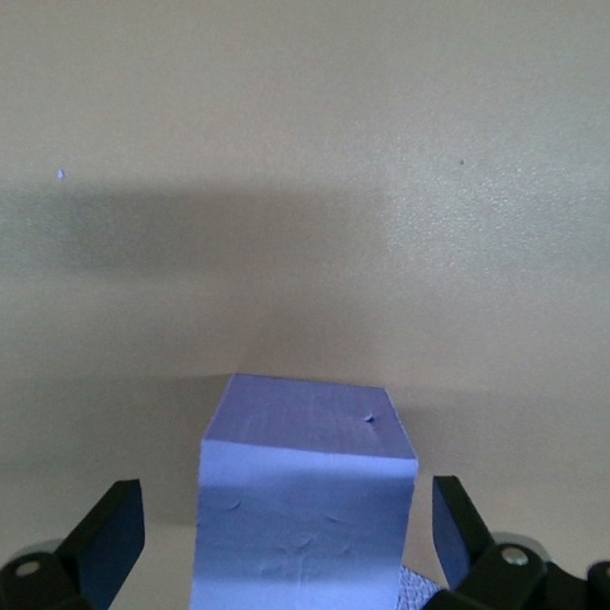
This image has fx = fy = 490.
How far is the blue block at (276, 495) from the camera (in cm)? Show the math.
Real size ≈ 5.9 cm
Opposite edges: (199, 490), (409, 505)
Size in pixels = sqrt((409 - 199)^2 + (505 - 490)^2) = 211 px
Depth = focal length * real size / size in pixels = 490 * 5.9 / 211 = 13.7 cm
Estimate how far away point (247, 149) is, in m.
0.174
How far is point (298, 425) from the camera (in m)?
0.154
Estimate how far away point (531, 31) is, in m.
0.169
